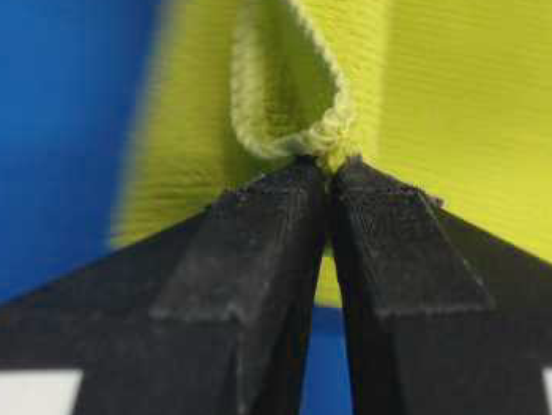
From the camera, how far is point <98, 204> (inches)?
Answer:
7.2 in from the camera.
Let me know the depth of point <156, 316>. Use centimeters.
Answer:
It's 9.3 cm away.
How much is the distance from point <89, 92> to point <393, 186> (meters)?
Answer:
My estimate is 0.073 m.
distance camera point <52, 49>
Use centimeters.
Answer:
Point <52, 49> sits about 18.9 cm away.
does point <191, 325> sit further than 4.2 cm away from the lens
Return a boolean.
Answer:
true
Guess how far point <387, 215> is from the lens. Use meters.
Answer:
Close to 0.126 m.
